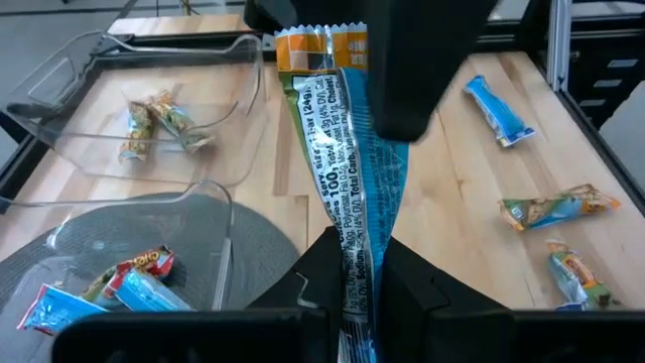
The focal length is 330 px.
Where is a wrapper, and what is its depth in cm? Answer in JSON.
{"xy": [529, 213], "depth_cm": 33.0}
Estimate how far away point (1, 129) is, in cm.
46.6
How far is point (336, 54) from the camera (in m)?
0.09
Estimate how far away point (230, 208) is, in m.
0.38
